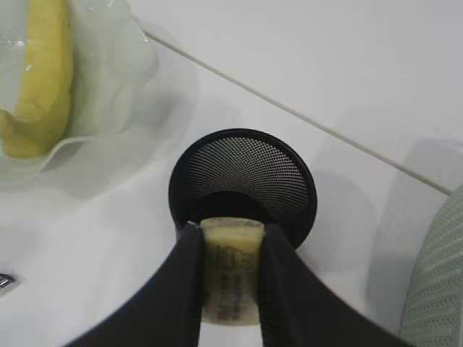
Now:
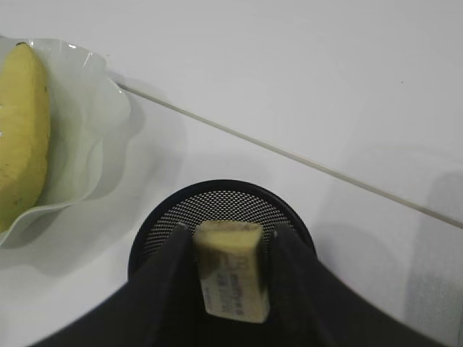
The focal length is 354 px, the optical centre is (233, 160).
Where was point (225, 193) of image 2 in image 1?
[244, 139]
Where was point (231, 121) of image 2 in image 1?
[240, 74]
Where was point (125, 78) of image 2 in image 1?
[141, 20]
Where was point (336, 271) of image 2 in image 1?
[321, 212]
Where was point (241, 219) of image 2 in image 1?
[255, 164]
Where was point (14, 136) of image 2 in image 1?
[43, 69]
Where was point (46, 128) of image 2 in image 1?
[70, 64]
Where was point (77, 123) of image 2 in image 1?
[97, 61]
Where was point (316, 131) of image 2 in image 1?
[317, 90]
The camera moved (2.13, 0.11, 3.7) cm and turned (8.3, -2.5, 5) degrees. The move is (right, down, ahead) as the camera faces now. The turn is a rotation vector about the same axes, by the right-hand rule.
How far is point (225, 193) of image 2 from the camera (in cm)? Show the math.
In image 1: (244, 139)
Lens distortion: small
Corrected for the turn = (244, 139) rotated by (-8.3, 2.5, -5) degrees = (260, 189)
Shift in x = 260 − 225 = 35 px
Pixels from centre = 260 − 233 = 27 px
Depth = (focal length × move right − pixels from centre × move ahead) / shift = (354 × 2.13 − 27 × 3.7) / 35 = (754.02 − 99.9) / 35 = 654.12 / 35 = 18.7 cm
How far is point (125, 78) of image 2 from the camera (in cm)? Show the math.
In image 1: (141, 20)
Lens distortion: small
Corrected for the turn = (141, 20) rotated by (-8.3, 2.5, -5) degrees = (152, 85)
Shift in x = 152 − 125 = 27 px
Pixels from centre = 152 − 233 = -81 px
Depth = (focal length × move right − pixels from centre × move ahead) / shift = (354 × 2.13 − (-81) × 3.7) / 27 = (754.02 − (-299.7)) / 27 = 1053.72 / 27 = 39.0 cm
